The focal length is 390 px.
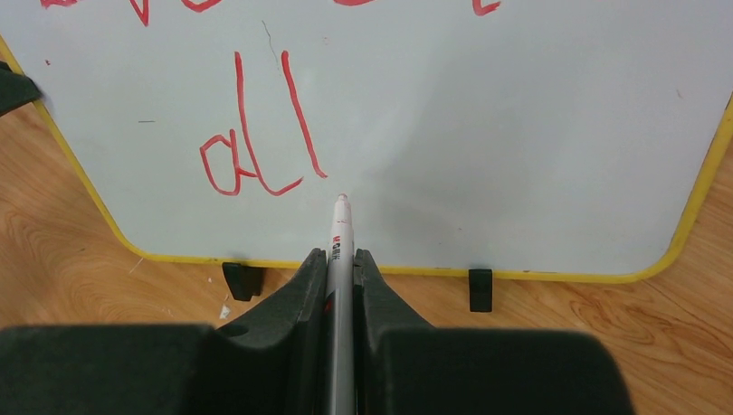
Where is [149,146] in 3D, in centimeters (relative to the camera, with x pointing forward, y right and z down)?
(22.3, -12.6, -3.6)

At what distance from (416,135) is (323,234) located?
87mm

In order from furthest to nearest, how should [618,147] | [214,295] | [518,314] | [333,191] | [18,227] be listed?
[18,227], [214,295], [518,314], [333,191], [618,147]

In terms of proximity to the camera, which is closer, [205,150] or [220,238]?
[205,150]

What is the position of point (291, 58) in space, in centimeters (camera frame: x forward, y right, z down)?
(17.6, -3.4, -6.8)

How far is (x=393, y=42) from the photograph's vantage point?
0.164 m

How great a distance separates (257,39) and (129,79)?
79 mm

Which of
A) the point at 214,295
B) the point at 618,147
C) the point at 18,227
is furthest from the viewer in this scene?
the point at 18,227

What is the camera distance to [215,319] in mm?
285

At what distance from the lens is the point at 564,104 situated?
0.540ft

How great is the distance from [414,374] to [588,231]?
0.651 ft

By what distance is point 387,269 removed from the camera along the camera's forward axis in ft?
0.796

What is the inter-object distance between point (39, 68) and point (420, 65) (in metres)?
0.206

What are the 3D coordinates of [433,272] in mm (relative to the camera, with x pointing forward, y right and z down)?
(236, 40, 39)

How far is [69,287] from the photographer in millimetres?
323

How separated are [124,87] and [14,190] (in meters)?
0.283

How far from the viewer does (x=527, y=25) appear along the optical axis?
0.495 ft

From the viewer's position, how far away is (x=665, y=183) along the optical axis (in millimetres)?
175

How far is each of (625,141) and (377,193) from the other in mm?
116

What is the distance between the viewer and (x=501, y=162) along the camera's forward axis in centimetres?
18.5

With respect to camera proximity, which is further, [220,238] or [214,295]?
[214,295]

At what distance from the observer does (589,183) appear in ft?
0.600

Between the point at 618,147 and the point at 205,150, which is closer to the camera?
the point at 618,147
